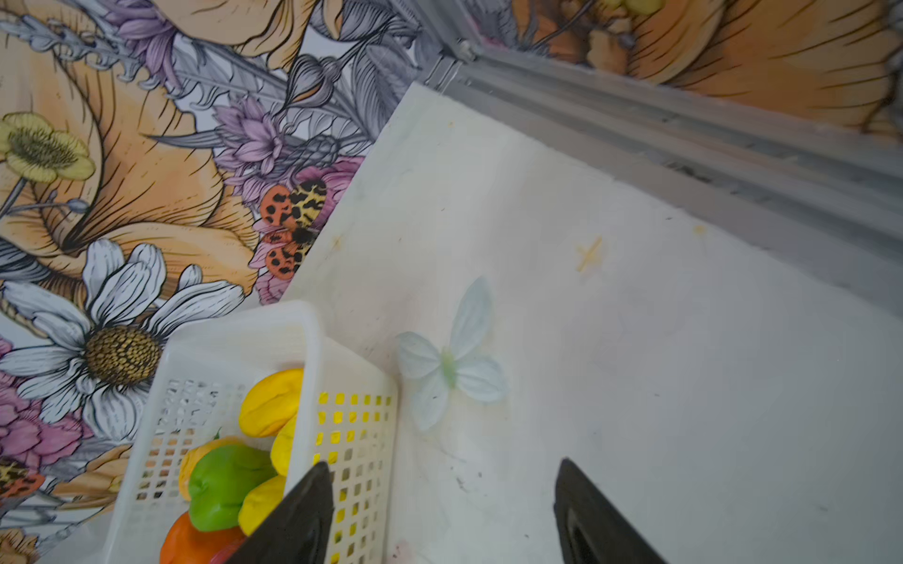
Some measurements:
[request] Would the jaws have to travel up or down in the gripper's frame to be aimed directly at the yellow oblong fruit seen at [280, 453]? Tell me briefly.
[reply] Shift down.
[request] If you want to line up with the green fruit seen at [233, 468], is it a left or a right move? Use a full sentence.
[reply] The green fruit seen at [233, 468] is positioned to the gripper's left.
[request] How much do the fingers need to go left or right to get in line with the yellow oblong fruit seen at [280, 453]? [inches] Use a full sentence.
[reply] The lateral shift required before the jaws line up with the yellow oblong fruit seen at [280, 453] is 5.1in to the left.
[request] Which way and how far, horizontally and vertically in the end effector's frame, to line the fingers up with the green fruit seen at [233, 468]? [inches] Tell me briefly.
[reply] It's 7.5in to the left and 6.9in down.
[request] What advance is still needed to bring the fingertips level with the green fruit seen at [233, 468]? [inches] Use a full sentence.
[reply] The green fruit seen at [233, 468] lies ahead of the gripper tips, along the gripper axis, by 5.3in.
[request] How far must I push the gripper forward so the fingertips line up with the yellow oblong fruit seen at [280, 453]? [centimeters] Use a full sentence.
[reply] Moving straight along its axis, the tool tip reaches the level of the yellow oblong fruit seen at [280, 453] after 11.6cm.
